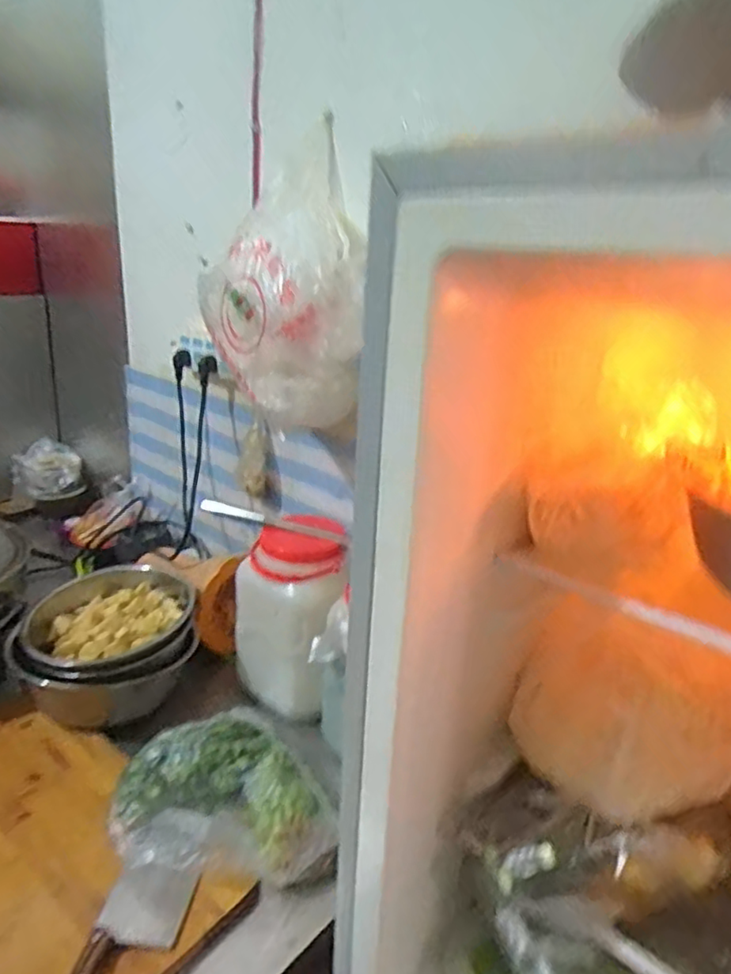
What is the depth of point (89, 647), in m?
1.078
